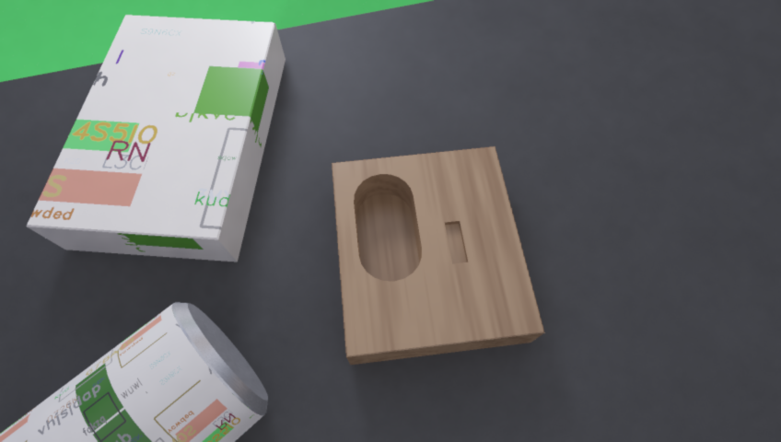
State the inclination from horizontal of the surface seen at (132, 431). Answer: 21°.
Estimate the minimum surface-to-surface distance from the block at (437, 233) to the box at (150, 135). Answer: 2.0 inches.
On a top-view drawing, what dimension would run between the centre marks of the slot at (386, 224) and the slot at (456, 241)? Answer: 1.5 inches.
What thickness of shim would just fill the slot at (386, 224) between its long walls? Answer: 1.3 inches.
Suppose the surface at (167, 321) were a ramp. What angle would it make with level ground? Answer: 33°.
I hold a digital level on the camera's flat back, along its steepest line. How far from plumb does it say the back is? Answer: 64°.
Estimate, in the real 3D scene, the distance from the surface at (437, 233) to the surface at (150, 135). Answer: 6.9 inches.
